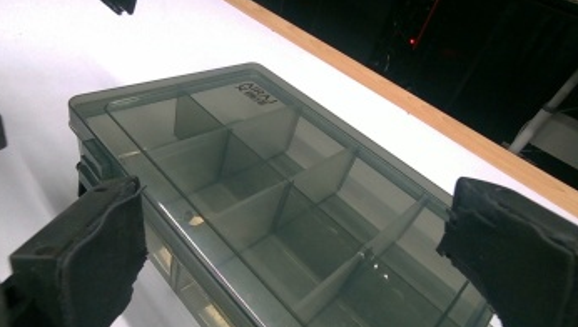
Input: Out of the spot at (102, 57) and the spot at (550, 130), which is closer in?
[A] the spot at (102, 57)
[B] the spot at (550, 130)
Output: [A] the spot at (102, 57)
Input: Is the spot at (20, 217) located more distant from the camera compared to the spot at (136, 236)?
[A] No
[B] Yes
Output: [B] Yes
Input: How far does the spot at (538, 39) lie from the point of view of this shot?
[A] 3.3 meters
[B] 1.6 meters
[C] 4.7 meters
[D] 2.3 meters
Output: [B] 1.6 meters
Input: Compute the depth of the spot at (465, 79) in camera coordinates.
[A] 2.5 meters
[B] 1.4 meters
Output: [B] 1.4 meters
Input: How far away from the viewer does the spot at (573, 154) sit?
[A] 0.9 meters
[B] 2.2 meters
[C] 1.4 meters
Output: [C] 1.4 meters
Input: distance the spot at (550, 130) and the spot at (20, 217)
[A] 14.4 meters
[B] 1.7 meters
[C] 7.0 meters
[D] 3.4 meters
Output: [B] 1.7 meters
